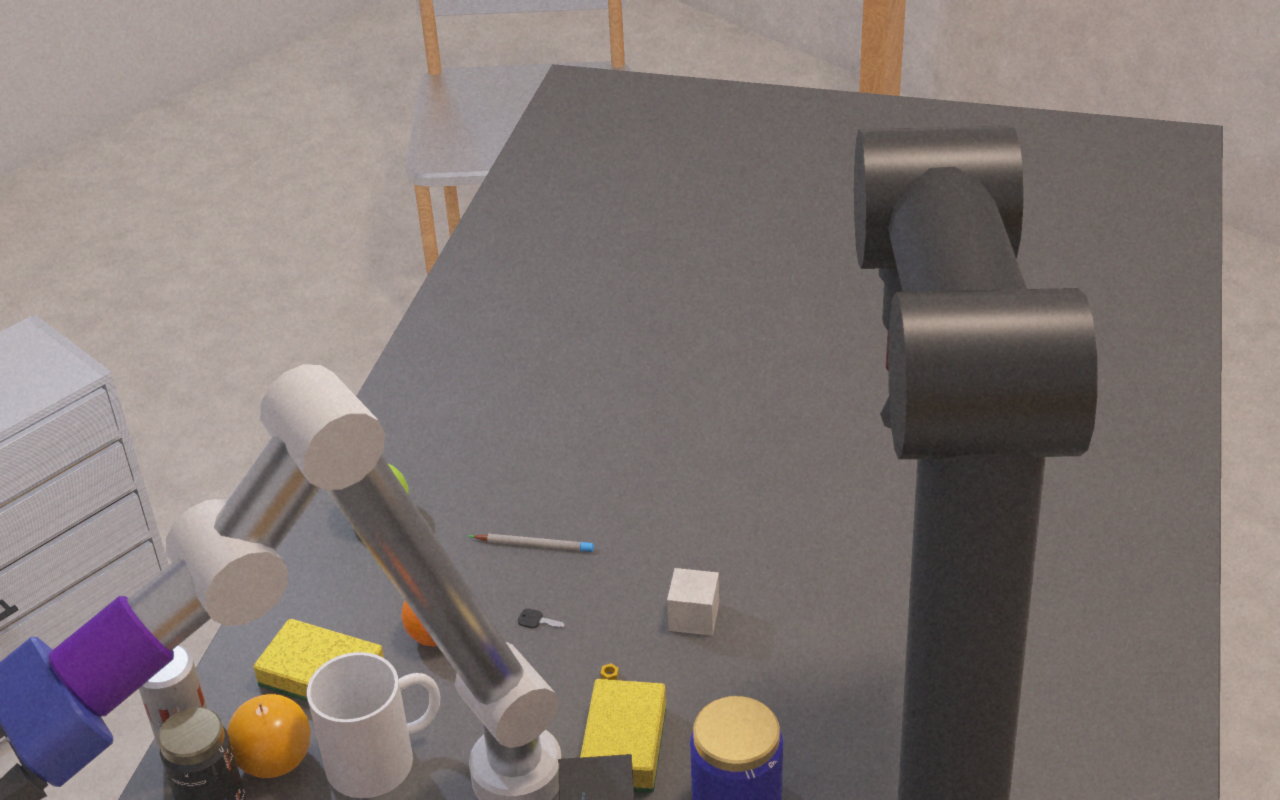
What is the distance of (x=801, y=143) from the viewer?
8.117 ft

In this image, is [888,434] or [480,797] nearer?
[480,797]

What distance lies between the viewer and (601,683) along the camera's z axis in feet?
5.482

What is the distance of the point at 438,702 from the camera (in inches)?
64.58

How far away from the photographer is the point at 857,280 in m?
2.216

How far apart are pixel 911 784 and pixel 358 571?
0.750 m

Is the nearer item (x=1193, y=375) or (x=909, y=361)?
(x=909, y=361)

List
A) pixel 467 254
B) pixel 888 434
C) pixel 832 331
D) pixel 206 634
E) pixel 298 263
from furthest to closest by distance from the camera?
pixel 298 263
pixel 206 634
pixel 467 254
pixel 832 331
pixel 888 434

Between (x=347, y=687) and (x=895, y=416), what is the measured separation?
70.9 cm

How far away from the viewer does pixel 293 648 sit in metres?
1.729

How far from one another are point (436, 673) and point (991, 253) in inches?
31.19

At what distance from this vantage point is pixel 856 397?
2.039 metres

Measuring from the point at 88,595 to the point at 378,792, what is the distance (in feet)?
4.643

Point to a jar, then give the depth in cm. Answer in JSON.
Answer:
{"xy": [199, 757], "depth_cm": 153.6}

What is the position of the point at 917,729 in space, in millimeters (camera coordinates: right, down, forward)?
(201, 238, 1267)

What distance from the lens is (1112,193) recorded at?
234.5cm

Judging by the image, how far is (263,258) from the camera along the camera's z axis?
3943mm

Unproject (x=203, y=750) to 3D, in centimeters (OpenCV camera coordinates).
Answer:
(-38.2, 30.7, 153.5)
